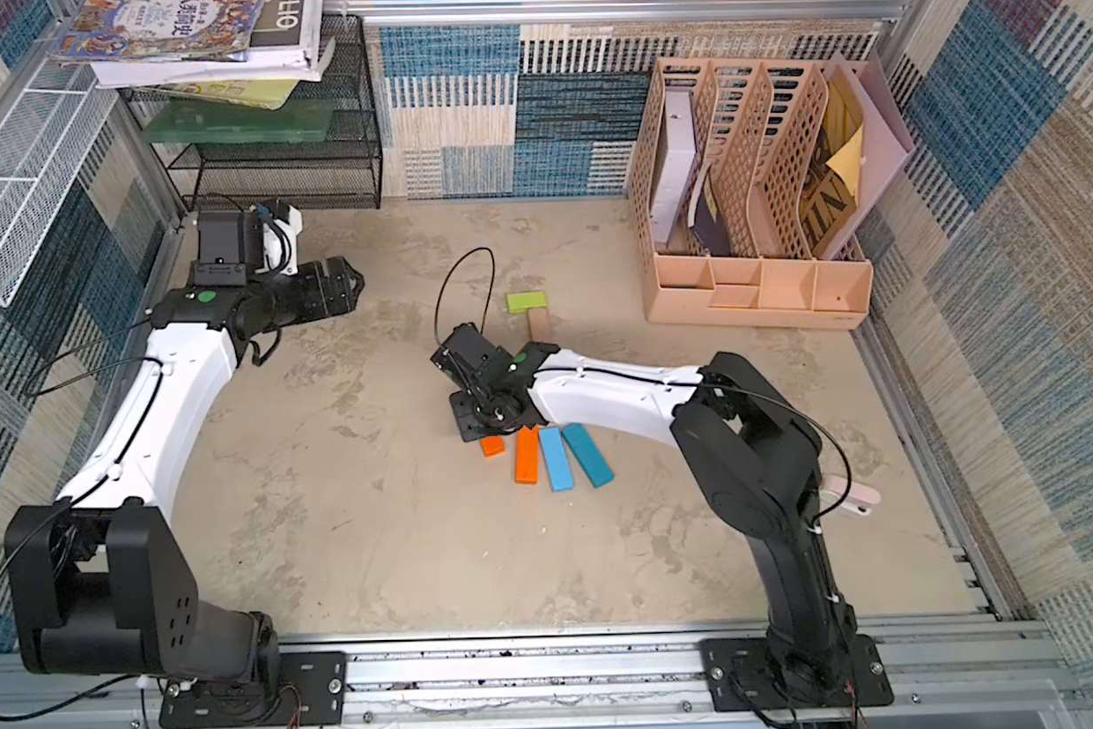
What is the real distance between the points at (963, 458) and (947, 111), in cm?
47.5
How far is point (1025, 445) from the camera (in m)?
0.804
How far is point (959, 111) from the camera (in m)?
0.897
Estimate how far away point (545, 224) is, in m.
1.217
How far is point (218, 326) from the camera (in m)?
0.573
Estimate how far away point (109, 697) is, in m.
0.760
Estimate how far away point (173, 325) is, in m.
0.572
